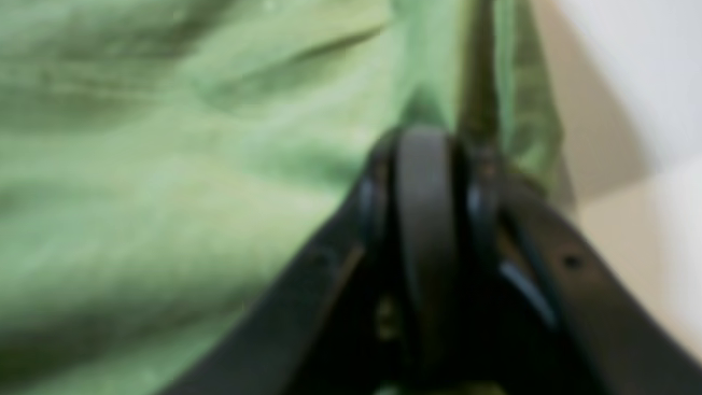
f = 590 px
Camera-to-t-shirt located at (84, 153) range? Roughly is fine.
I'd estimate 0.15 m.

What's the distance to pixel (286, 93) from the camera position? Roughly is fine.
Close to 0.15 m.

Depth to pixel (227, 8), please. Roughly is fine.
That's 0.16 m.

Find the depth of pixel (228, 124). Roughly is fine.
Estimated at 0.15 m.

What's the distance to pixel (280, 154) from the camera position? Roughly is fine.
Somewhere near 0.14 m.

Depth of pixel (29, 371) from the viewer? Roughly is fine.
Close to 0.14 m.

